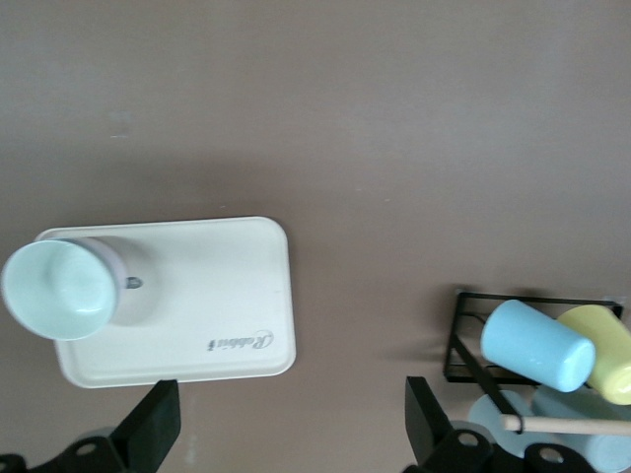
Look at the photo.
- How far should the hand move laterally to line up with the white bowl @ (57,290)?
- Around 30.7 cm to the left.
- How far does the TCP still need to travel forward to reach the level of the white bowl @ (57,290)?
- Approximately 29.4 cm.
